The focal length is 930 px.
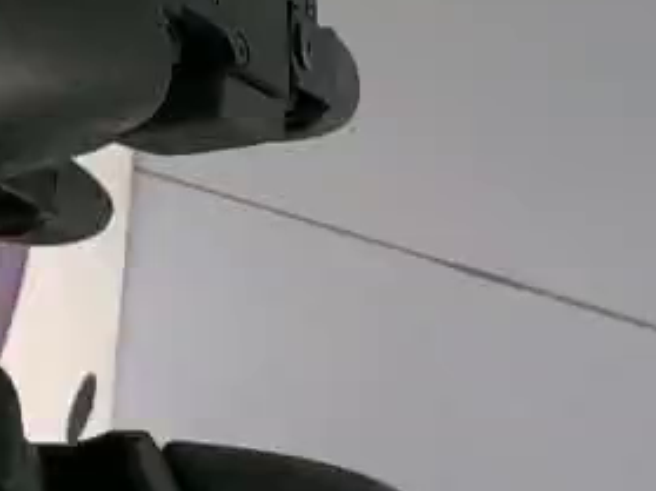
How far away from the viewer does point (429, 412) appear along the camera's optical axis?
0.667 metres

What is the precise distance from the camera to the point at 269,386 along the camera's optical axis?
0.703 meters

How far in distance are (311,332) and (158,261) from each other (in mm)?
123

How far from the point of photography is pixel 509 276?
23.41 inches

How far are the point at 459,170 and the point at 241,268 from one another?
0.173 metres

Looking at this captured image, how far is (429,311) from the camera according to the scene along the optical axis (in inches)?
24.61

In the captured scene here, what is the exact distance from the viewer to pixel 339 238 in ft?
2.021

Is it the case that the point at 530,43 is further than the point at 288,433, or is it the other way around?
the point at 288,433

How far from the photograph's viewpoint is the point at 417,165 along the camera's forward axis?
0.572m

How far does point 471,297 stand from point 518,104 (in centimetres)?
13.3

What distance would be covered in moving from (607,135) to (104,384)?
16.28 inches

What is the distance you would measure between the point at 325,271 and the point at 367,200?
0.216 ft

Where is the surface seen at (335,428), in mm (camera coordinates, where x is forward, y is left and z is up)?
(703, -5, -140)

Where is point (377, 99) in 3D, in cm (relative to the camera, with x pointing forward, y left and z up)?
(55.6, -2.6, 8.3)

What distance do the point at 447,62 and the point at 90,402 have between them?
0.367 meters

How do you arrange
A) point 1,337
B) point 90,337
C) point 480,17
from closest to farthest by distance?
1. point 1,337
2. point 480,17
3. point 90,337

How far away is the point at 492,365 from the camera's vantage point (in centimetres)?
63.1

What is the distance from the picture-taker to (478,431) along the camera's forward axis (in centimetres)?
66.2

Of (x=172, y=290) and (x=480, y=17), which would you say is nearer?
(x=480, y=17)

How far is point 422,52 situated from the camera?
0.532 meters

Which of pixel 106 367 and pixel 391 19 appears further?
pixel 106 367

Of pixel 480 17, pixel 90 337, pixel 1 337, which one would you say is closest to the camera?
pixel 1 337

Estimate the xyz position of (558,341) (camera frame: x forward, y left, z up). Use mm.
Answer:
(607, -143, -62)
